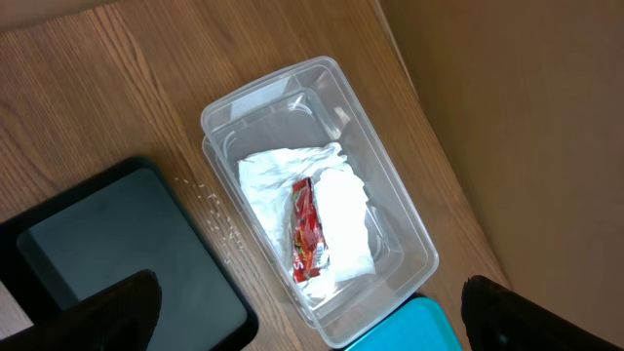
Forward distance along the tool axis, fingertips to the red wrapper at (310,259)?
(A) 0.250 m
(B) 0.123 m
(C) 0.511 m
A

